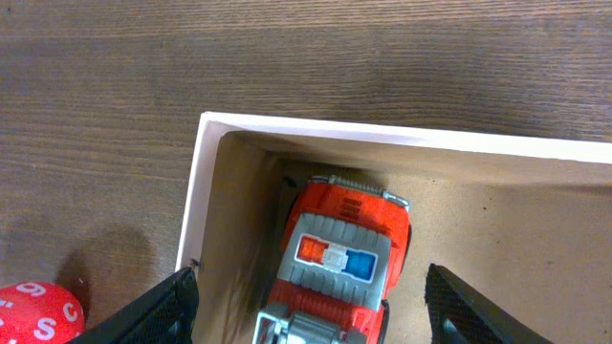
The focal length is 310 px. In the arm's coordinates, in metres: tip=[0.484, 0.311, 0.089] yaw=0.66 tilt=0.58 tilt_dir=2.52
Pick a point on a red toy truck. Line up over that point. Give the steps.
Red toy truck: at (347, 228)
Going straight down, the gripper lands at: (314, 269)
Offset right in the image ≈ 0.013 m
Offset up in the image ≈ 0.015 m
Image right, in the arm's axes = (cos(yaw), sin(yaw)) = (cos(0.66), sin(0.66)) = (0.790, 0.613)
Image up, in the arm's axes = (-sin(yaw), cos(yaw)) = (-0.613, 0.790)
Move = offset right × image right + offset up × image up = 0.013 × (0.790, 0.613) + 0.015 × (-0.613, 0.790) = (0.001, 0.020) m
Goal = tip + move = (0.484, 0.311) + (0.001, 0.020) = (0.485, 0.331) m
Distance to move = √(0.001² + 0.020²) = 0.02002 m
Lined up before the move (within 0.02 m)? 0.02002 ≥ 0.02, so no
